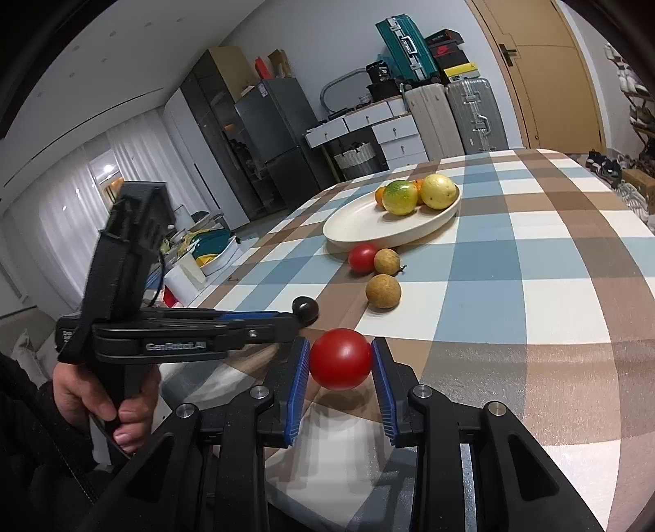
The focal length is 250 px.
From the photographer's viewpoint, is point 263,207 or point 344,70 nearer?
point 344,70

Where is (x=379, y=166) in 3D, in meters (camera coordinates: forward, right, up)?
(2.006, 0.348, 1.015)

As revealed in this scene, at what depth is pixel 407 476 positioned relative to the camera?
0.086m

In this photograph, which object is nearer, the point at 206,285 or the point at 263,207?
the point at 206,285

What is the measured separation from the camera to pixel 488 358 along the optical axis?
11.5 cm

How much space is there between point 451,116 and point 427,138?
0.269 m

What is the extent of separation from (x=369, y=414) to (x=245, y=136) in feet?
9.305

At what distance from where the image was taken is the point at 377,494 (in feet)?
0.270

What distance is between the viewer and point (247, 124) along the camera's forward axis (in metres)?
2.007

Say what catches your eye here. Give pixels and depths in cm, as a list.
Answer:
- red tomato [341, 359]: 10.3 cm

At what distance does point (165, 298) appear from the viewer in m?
0.647

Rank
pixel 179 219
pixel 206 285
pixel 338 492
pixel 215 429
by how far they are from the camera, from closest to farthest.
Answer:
pixel 215 429 < pixel 338 492 < pixel 206 285 < pixel 179 219

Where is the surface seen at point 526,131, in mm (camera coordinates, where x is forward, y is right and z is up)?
(1441, 1651, 1345)

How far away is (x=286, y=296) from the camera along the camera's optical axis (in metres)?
0.276

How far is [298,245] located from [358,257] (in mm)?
194

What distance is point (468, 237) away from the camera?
214 mm

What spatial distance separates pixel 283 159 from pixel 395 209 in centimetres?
231.2

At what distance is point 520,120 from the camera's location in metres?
1.409
